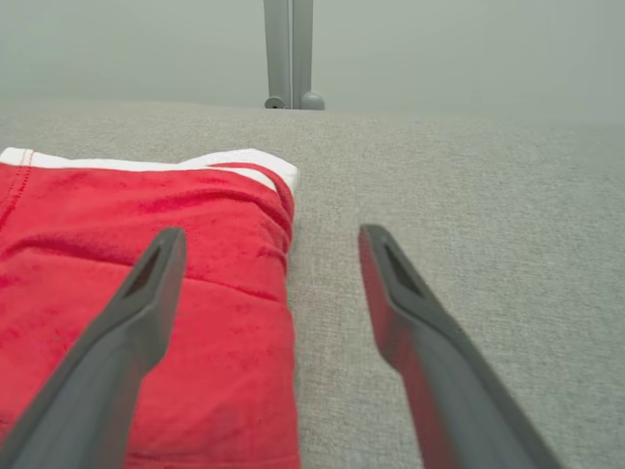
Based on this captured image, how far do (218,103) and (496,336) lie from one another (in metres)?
0.648

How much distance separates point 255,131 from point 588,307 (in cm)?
26.0

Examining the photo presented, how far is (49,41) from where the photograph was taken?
692 millimetres

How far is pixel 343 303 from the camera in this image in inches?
8.97

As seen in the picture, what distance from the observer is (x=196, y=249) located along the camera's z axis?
0.181 meters

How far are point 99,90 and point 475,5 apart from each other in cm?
64.1

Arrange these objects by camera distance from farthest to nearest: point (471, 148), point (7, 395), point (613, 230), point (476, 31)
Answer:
1. point (476, 31)
2. point (471, 148)
3. point (613, 230)
4. point (7, 395)

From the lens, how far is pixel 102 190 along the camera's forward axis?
201mm

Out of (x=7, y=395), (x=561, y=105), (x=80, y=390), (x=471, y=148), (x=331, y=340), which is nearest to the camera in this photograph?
(x=80, y=390)

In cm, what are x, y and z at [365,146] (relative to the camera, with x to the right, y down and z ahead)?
(4.2, -7.1, 35.3)

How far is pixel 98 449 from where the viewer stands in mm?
59

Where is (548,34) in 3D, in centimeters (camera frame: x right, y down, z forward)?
(33.7, -28.8, 64.3)

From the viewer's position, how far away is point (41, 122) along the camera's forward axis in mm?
375

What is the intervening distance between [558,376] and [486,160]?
7.08 inches

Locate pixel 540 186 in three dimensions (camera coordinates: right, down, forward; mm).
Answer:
(155, -34, 316)

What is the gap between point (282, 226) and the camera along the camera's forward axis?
0.219m

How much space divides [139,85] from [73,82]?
134mm

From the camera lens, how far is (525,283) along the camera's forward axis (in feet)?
0.806

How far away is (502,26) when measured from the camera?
25.25 inches

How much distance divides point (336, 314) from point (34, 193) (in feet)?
0.535

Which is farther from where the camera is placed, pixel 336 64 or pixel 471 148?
pixel 336 64

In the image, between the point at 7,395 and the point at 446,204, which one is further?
the point at 446,204

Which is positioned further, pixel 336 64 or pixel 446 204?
pixel 336 64
